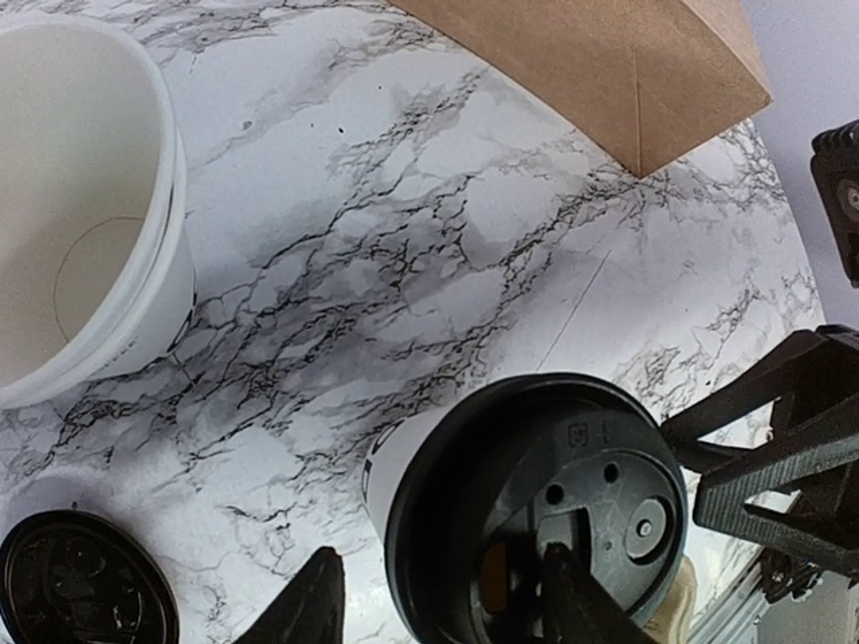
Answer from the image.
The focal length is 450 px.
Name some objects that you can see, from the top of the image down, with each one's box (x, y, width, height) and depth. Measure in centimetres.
brown paper bag: [393, 0, 377, 177], 22.0 cm
paper cup with black lid: [362, 373, 325, 271], 9.1 cm

